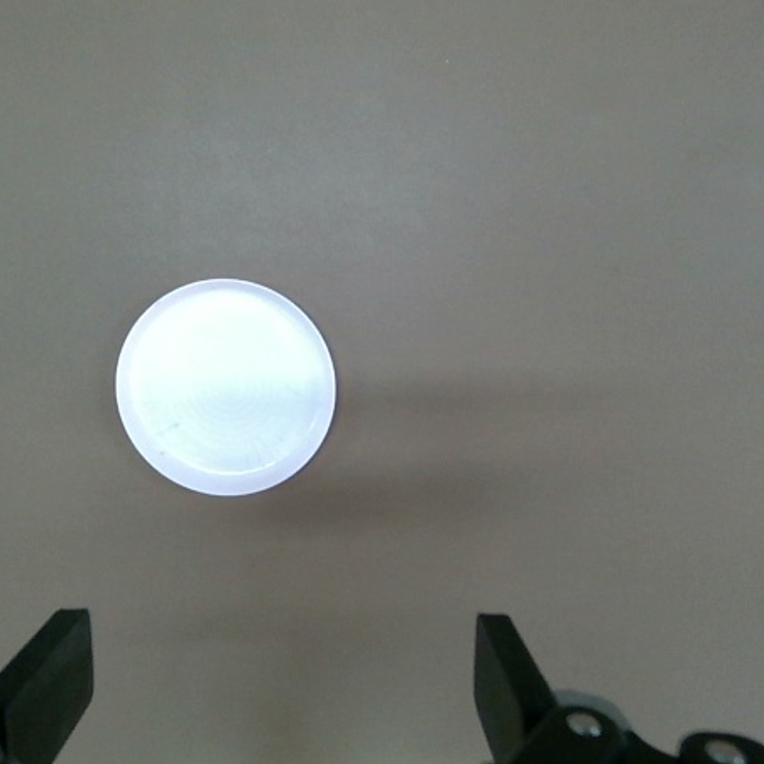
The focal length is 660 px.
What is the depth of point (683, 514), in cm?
57.3
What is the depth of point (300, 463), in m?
0.56
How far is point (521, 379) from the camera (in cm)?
55.8
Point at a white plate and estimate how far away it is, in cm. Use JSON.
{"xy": [223, 381], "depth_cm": 55.4}
